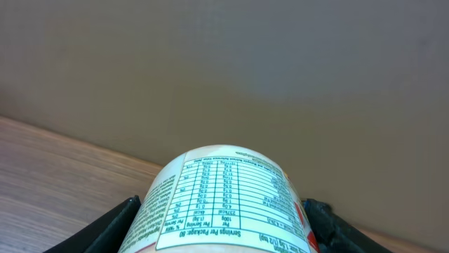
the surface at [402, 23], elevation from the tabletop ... 22 centimetres
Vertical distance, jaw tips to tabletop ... 14 centimetres
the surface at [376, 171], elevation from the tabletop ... 8 centimetres
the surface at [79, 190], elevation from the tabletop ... 0 centimetres
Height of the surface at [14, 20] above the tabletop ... 14 centimetres
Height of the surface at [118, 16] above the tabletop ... 17 centimetres
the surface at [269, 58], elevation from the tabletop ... 17 centimetres
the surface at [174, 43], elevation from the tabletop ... 16 centimetres
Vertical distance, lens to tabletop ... 22 centimetres
